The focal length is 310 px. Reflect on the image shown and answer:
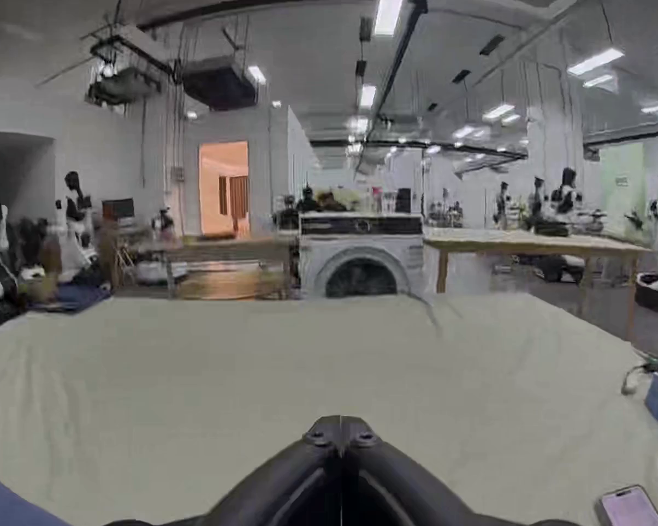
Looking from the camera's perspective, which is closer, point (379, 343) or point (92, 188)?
point (379, 343)

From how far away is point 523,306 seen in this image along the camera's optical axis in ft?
2.890

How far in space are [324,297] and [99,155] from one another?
17.936 ft

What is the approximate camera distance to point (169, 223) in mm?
3700

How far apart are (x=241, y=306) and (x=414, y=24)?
464.5 centimetres

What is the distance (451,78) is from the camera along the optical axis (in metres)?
7.213

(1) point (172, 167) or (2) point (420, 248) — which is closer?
(2) point (420, 248)

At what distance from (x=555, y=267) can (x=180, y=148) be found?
23.276 ft

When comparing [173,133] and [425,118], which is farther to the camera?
[425,118]

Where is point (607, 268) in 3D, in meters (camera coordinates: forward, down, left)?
(3.184, -0.004, -3.892)

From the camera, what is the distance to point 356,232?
141.3 centimetres

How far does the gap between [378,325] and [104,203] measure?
5.388 m

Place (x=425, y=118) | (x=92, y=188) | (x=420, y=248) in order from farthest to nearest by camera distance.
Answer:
1. (x=425, y=118)
2. (x=92, y=188)
3. (x=420, y=248)

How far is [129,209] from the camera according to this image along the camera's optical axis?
4.897 m

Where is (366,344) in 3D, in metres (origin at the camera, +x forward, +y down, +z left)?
(0.679, 0.182, -0.083)

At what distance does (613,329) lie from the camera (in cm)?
188.3

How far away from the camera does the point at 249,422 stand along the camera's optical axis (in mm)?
413

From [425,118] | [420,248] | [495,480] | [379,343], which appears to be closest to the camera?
[495,480]

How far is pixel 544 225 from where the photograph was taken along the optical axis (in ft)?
5.986

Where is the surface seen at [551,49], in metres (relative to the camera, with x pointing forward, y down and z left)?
(4.521, -4.768, -4.708)

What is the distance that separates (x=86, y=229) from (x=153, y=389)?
3.786 m

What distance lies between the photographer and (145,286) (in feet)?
12.005

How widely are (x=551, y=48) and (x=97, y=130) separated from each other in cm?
919.3
